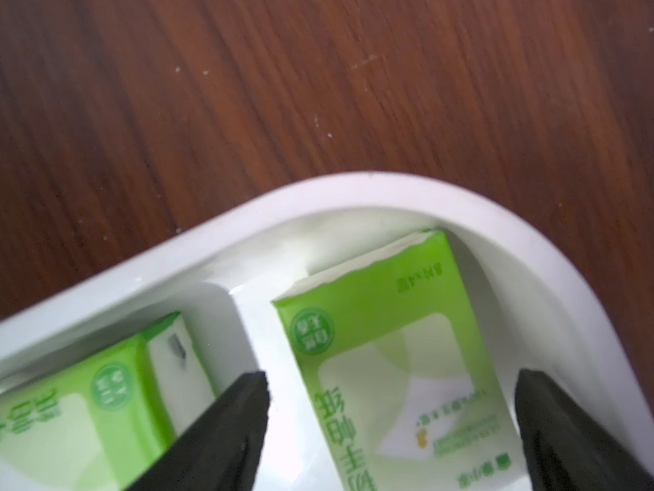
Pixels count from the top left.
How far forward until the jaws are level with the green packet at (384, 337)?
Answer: Looks like 0.01 m.
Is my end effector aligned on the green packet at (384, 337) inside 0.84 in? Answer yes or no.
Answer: Yes.
